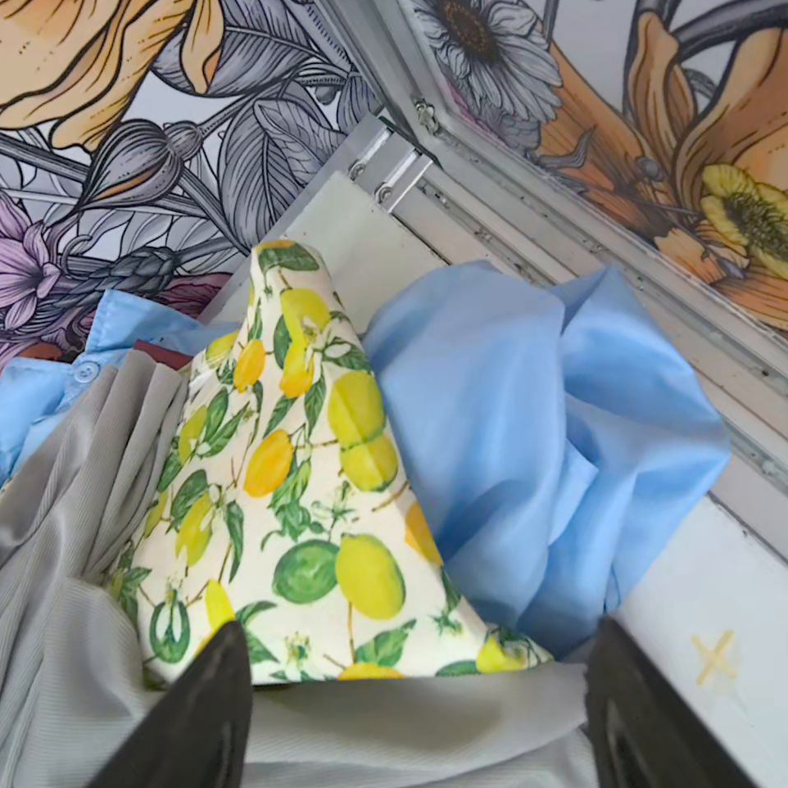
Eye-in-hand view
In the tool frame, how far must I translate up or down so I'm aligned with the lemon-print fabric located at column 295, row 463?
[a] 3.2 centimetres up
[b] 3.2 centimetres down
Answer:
[b] 3.2 centimetres down
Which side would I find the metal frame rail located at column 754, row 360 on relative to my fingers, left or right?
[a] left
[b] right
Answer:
[b] right
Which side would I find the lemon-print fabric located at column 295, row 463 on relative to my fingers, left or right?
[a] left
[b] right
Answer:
[a] left
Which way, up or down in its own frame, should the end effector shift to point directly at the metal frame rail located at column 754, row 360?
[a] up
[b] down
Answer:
[b] down
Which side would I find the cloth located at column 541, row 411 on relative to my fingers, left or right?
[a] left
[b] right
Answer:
[b] right
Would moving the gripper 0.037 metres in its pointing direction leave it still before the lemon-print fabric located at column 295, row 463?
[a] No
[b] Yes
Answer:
[b] Yes
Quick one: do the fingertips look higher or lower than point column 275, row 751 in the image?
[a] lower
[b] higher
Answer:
[b] higher
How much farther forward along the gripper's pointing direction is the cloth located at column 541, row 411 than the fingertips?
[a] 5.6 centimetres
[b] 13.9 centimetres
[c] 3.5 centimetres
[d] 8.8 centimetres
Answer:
[d] 8.8 centimetres
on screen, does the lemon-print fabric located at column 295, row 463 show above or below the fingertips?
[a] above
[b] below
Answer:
[a] above
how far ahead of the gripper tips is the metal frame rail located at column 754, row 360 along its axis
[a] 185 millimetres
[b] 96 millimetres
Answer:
[a] 185 millimetres
